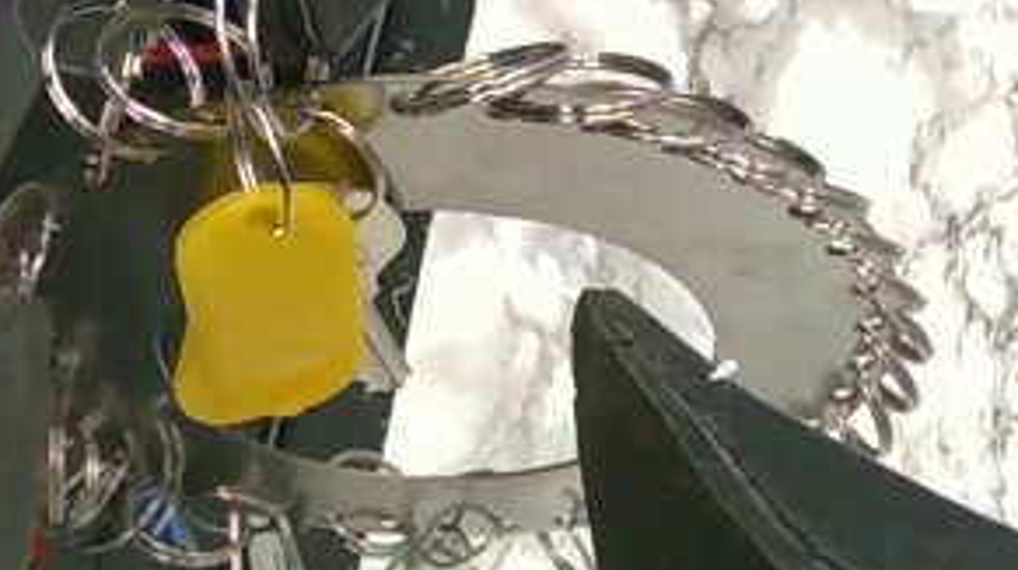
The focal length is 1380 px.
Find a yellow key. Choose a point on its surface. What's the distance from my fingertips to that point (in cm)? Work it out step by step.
Where the fingertips would meet: pixel (306, 326), depth ≈ 14.9 cm
Yellow key: pixel (271, 295), depth ≈ 17.3 cm
Forward = object depth - fingertip depth = 17.3 - 14.9 = 2.4 cm
Right of the fingertips ≈ -0.5 cm
Down from the fingertips ≈ -0.1 cm
Distance = sqrt(forward^2 + right^2 + down^2) = sqrt(2.4^2 + (-0.5)^2 + (-0.1)^2) = 2.5 cm
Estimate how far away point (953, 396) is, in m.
0.44
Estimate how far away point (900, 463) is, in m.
0.43
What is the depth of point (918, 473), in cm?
42.6
